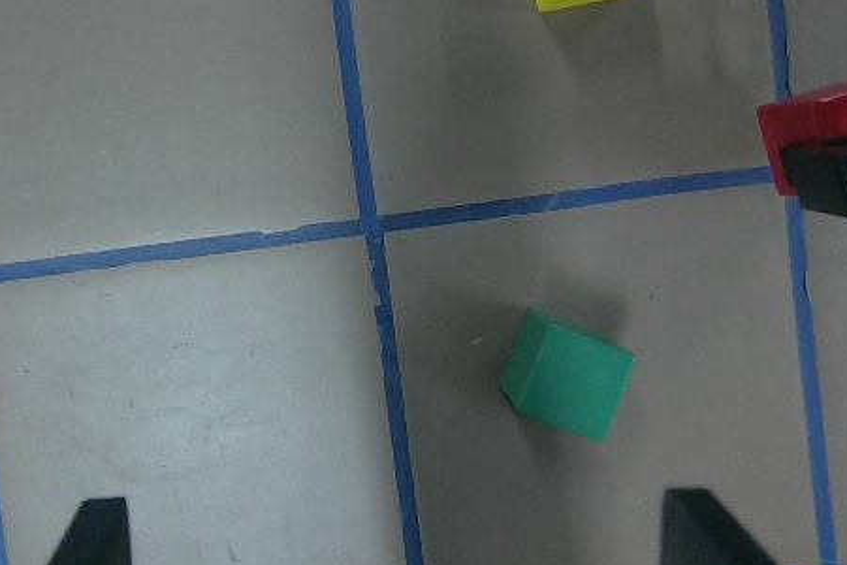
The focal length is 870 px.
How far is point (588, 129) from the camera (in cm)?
49.9
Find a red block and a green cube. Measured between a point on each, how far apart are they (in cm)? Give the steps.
Red block: pixel (832, 112), depth ≈ 36.5 cm
Green cube: pixel (565, 379), depth ≈ 45.3 cm
Gap across the image ≈ 15.7 cm
Depth gap = 45.3 - 36.5 = 8.8 cm
Straight-line distance = √(gap across the image² + depth gap²) = √(15.7² + 8.8²) = 18.0 cm
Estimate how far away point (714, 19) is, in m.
0.496
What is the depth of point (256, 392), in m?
0.506
